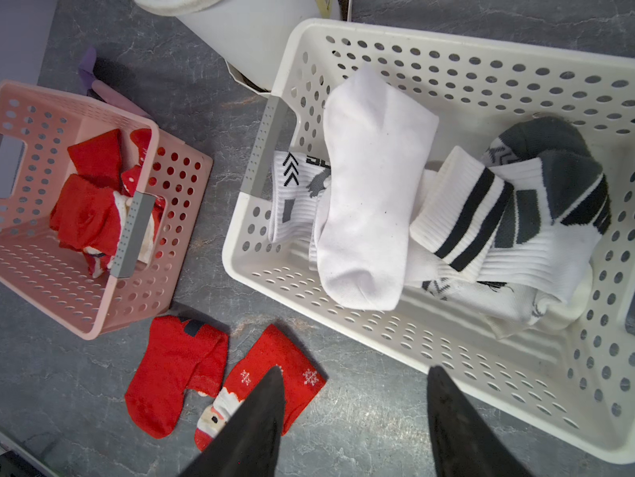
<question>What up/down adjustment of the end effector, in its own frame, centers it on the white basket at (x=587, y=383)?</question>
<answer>3.1 in down</answer>
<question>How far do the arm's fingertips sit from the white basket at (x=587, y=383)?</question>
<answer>~7.3 in</answer>
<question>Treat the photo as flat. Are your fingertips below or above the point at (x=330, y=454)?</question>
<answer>above</answer>
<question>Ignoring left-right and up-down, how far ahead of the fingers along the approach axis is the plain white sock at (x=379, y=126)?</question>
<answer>~6.1 in</answer>
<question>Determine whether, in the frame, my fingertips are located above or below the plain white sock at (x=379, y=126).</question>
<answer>below</answer>
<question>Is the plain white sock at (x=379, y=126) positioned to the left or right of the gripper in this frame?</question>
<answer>right</answer>
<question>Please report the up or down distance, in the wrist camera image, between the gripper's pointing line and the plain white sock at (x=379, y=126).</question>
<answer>2.5 in up</answer>
